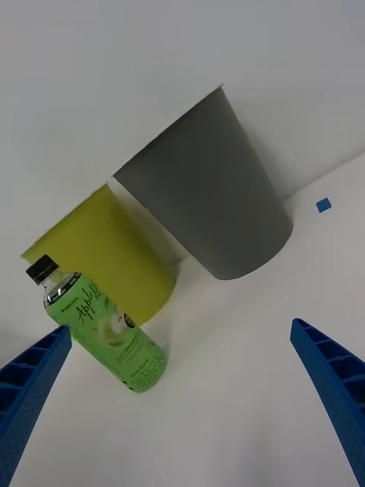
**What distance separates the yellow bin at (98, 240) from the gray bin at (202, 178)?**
20.9 cm

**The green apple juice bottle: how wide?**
5.9 cm

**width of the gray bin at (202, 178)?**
16.1 cm

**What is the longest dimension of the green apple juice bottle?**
20.6 cm

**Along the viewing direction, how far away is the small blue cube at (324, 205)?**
44.9 cm

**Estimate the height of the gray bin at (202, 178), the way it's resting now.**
22.2 cm

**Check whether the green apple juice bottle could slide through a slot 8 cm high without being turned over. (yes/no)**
no

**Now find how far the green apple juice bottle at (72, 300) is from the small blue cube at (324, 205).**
37.7 cm

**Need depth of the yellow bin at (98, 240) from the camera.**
48.4 cm

